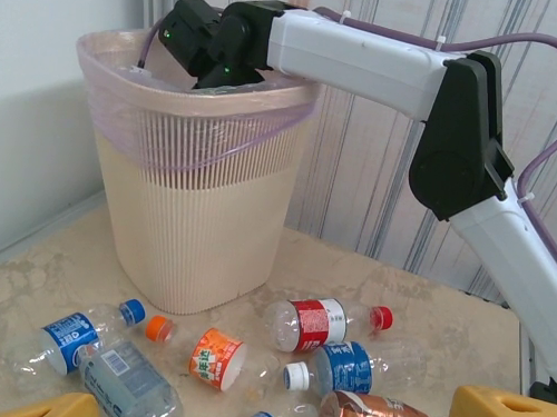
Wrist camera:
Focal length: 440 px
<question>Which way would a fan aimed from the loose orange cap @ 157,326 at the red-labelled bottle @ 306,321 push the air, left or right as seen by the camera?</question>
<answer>right</answer>
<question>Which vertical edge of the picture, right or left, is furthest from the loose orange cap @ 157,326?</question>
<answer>right</answer>
